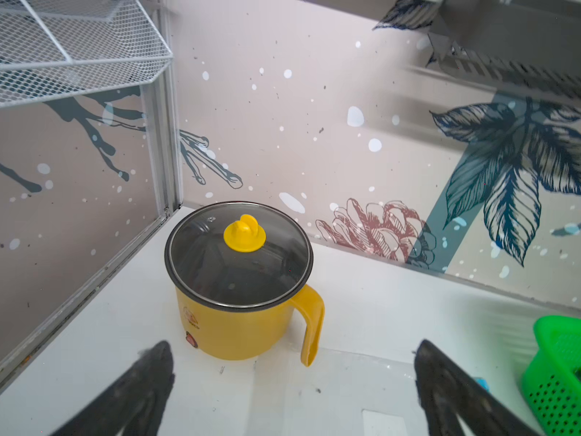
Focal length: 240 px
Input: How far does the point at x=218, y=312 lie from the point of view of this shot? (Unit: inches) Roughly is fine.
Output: The point at x=218, y=312 appears at a camera distance of 9 inches.
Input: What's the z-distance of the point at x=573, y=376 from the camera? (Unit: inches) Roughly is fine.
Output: The point at x=573, y=376 has a depth from the camera of 11 inches.
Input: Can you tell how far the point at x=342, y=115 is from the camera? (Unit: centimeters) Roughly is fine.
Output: From the viewpoint of this photo, the point at x=342, y=115 is 43 centimeters away.
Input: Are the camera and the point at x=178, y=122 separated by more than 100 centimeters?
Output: no
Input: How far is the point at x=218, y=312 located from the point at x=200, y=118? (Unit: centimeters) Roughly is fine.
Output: Measured in 3D, the distance from the point at x=218, y=312 to the point at x=200, y=118 is 36 centimeters.
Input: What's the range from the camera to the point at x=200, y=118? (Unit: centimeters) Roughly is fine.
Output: In this image, the depth of the point at x=200, y=118 is roughly 47 centimeters.
